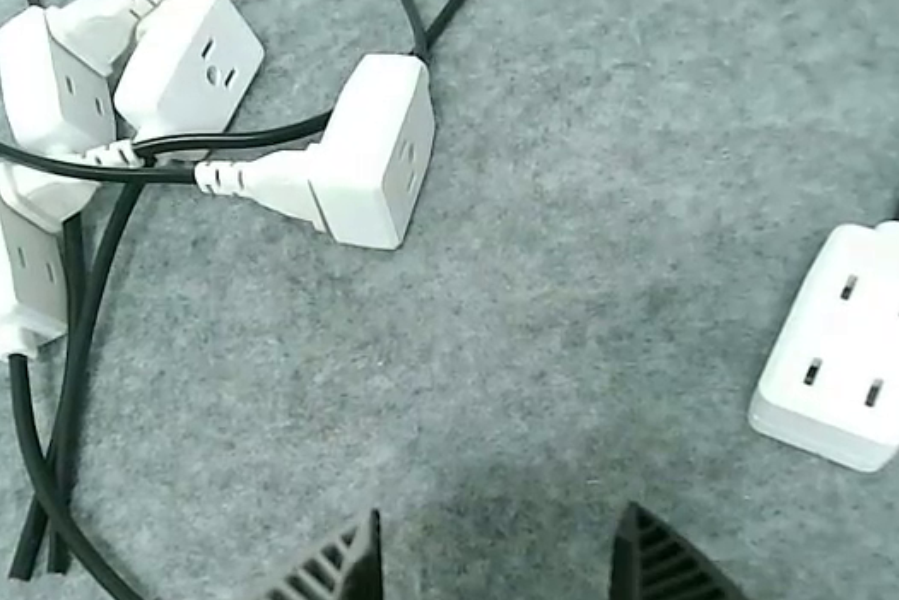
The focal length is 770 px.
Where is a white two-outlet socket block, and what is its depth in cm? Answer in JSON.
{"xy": [197, 57], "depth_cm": 23.9}
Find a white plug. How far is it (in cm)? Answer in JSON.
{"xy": [843, 388], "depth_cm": 15.7}
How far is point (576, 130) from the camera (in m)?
0.224
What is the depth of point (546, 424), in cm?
18.9
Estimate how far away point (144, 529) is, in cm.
20.2
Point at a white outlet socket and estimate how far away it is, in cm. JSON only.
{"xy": [60, 111], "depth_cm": 23.9}
